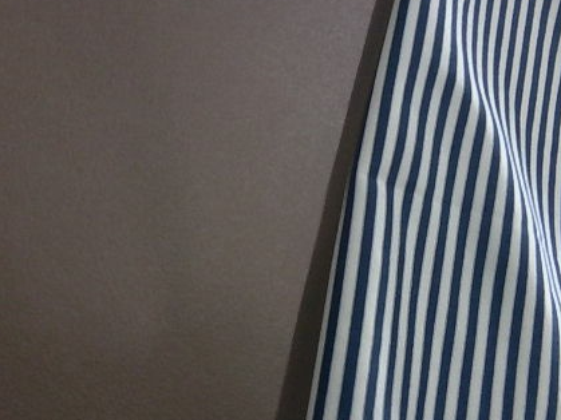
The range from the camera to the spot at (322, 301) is 16.5cm.
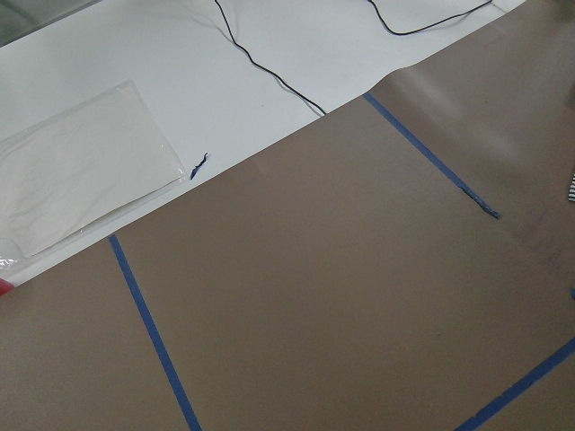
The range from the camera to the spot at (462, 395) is 40.5cm.
